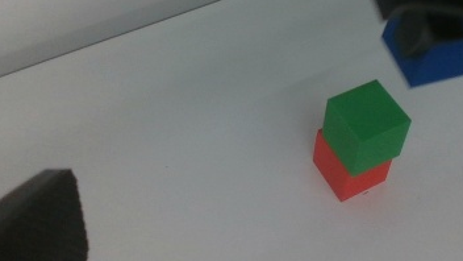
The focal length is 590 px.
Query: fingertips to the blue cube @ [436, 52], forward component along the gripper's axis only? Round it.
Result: 24cm
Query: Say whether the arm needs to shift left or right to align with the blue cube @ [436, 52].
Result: Right
